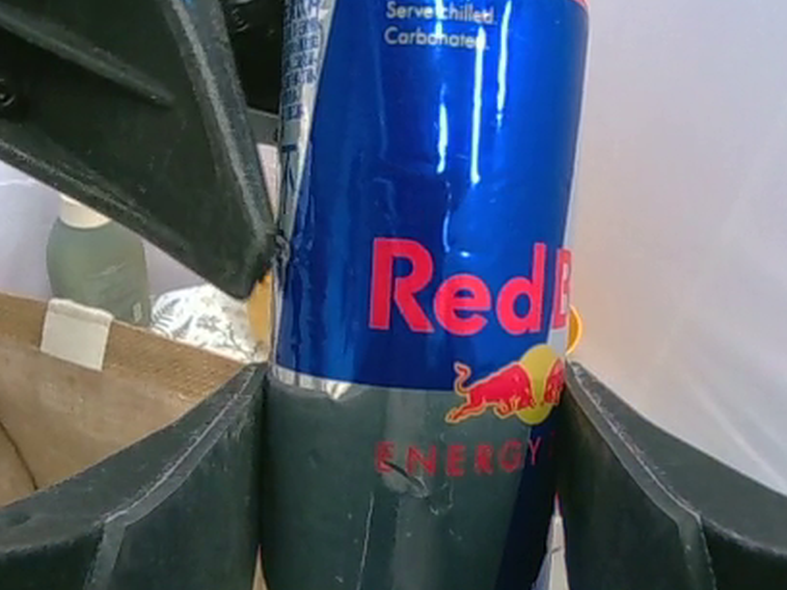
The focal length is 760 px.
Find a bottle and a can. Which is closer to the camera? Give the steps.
Bottle: pixel (97, 257), depth ~ 65.4 cm
Can: pixel (434, 29), depth ~ 11.0 cm
Depths: 11.0 < 65.4
Answer: can
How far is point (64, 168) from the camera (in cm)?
14.2
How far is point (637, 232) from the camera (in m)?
0.679
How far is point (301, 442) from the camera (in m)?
0.119
